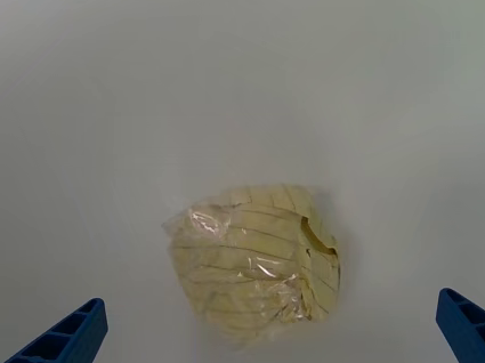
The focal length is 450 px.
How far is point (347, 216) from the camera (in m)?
0.22
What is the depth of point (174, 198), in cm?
22.1
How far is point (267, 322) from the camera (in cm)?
16.6
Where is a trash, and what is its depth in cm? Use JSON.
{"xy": [255, 265], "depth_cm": 15.8}
